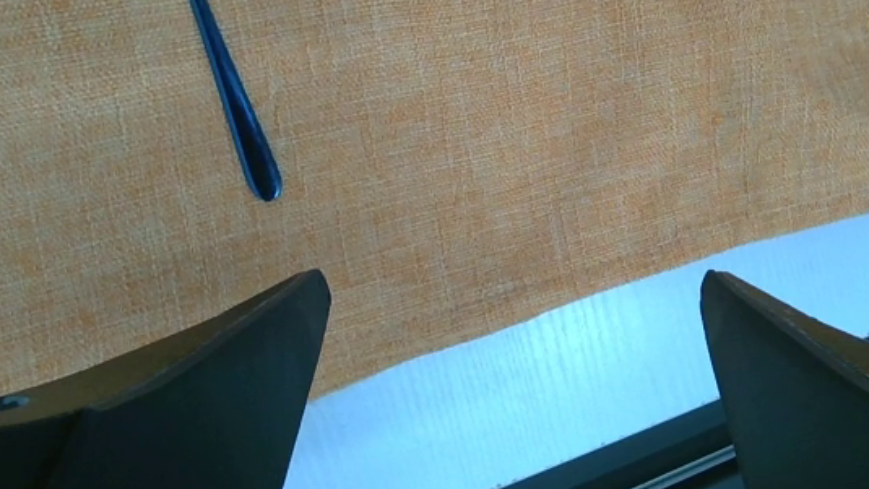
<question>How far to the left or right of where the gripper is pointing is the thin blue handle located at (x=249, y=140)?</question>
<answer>Roughly 0.096 m to the left for the thin blue handle located at (x=249, y=140).</answer>
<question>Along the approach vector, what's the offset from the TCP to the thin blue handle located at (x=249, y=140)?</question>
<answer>0.084 m ahead.</answer>
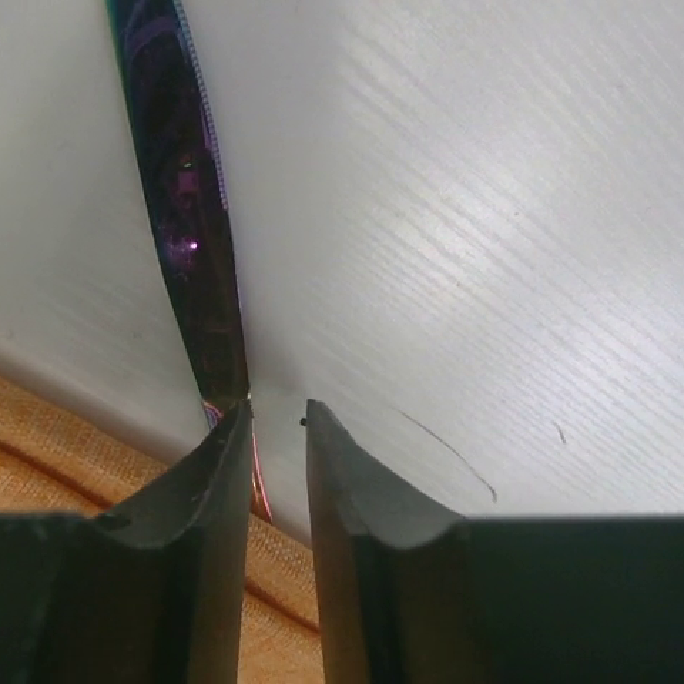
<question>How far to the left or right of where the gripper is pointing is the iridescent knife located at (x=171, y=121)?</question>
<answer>Roughly 0.026 m to the left for the iridescent knife.</answer>
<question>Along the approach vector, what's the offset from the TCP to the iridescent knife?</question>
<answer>0.043 m ahead.</answer>
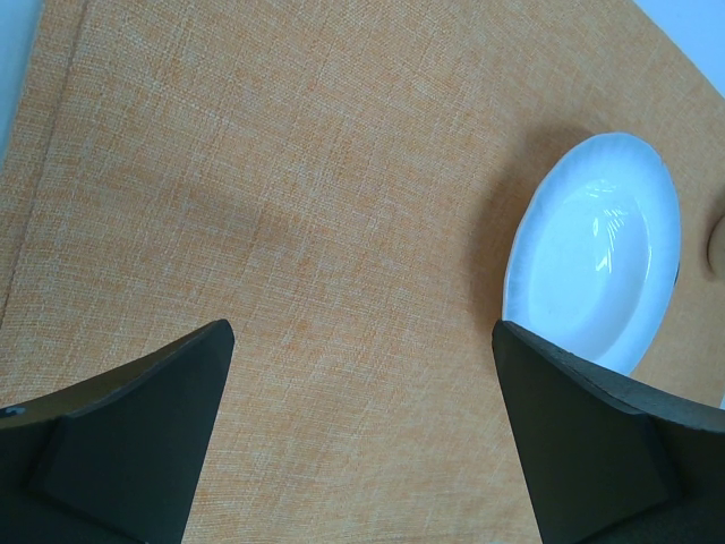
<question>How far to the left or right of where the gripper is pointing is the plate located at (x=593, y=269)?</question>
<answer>Roughly 0.186 m to the right for the plate located at (x=593, y=269).</answer>
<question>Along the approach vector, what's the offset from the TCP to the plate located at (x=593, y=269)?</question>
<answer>0.151 m ahead.</answer>
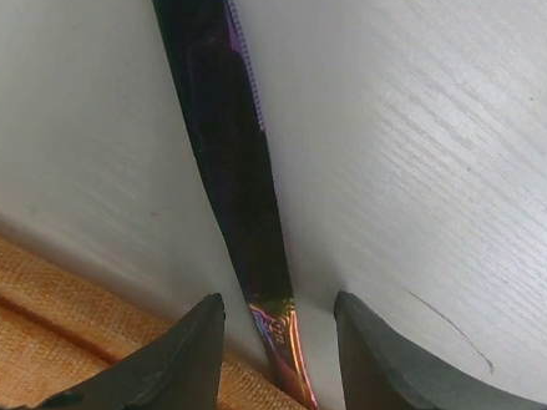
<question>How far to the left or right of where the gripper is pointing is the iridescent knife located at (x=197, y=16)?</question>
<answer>Roughly 0.020 m to the left for the iridescent knife.</answer>
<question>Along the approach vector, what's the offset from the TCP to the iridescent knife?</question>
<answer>0.036 m ahead.</answer>
